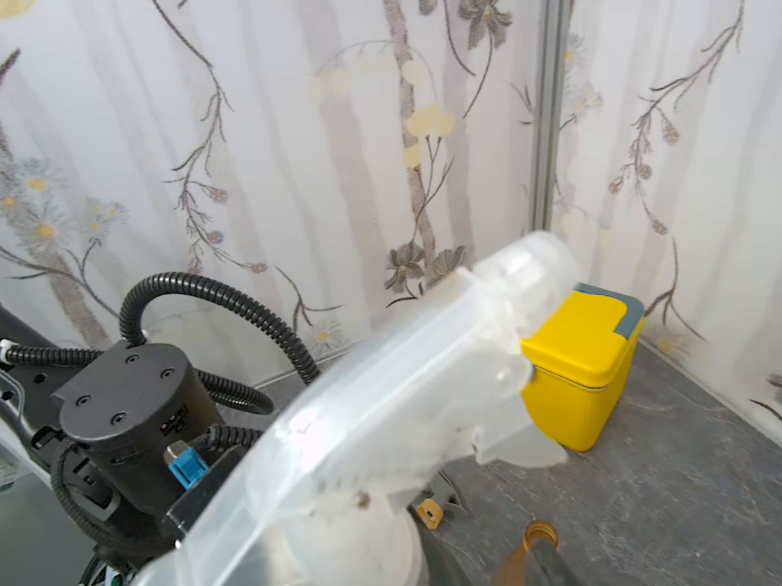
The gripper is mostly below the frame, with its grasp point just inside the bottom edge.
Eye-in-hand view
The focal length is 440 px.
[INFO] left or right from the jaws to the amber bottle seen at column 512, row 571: right
